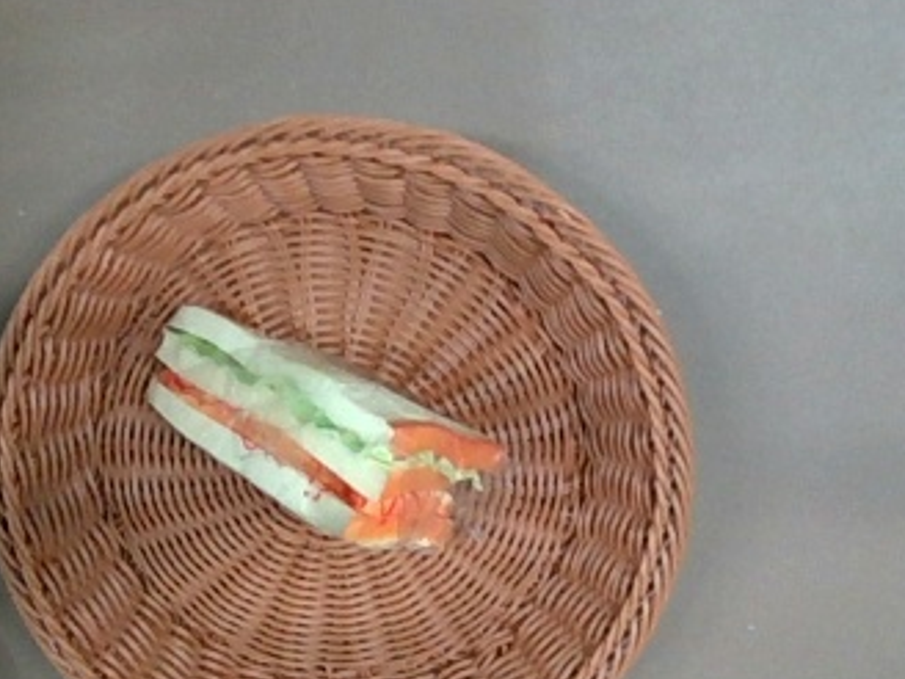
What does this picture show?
It shows a sandwich with green and red-orange fillings lying in a round wicker basket on a grey surface.
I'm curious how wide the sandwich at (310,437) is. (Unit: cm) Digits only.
5.5
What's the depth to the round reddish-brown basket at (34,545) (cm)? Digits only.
46.3
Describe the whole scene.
A round, reddish-brown wicker basket sits on a plain grey surface, seen from above. Inside it lies a single wrapped sandwich with pale bread and green and orange-red fillings. The rest of the surface looks mostly empty.
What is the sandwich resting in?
The sandwich is resting in a round woven basket.
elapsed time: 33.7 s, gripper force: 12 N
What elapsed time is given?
The elapsed time given is 33.7 s.
